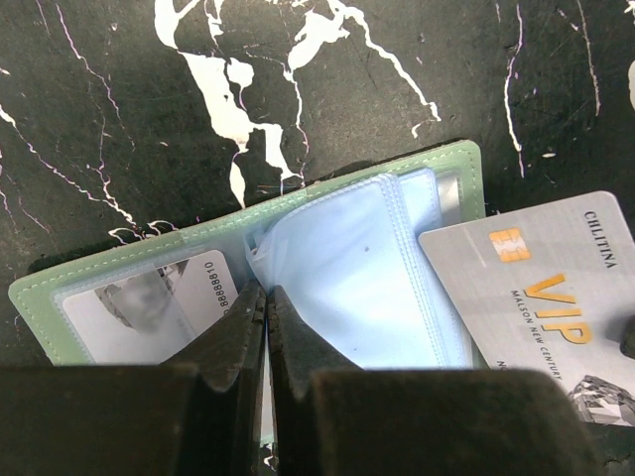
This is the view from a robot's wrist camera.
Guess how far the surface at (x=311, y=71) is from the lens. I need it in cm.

12.7 cm.

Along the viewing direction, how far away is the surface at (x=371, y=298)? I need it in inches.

6.1 in.

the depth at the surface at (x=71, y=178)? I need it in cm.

12.4 cm.

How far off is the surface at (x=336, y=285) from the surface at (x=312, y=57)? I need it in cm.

7.4 cm.

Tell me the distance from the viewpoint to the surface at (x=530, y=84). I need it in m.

0.143 m.

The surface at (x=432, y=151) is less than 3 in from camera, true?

No.

